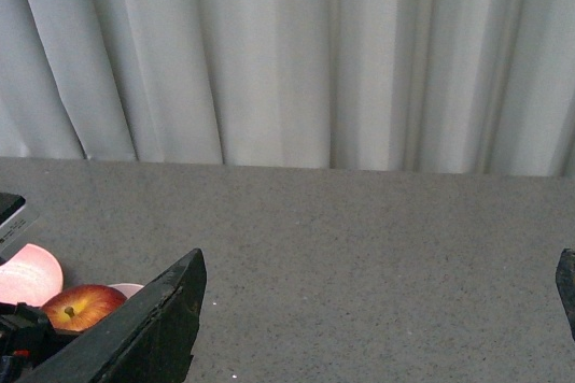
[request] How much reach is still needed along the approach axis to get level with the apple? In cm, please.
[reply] around 15.9 cm
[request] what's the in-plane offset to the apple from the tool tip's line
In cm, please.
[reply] left by 21.4 cm; down by 19.8 cm
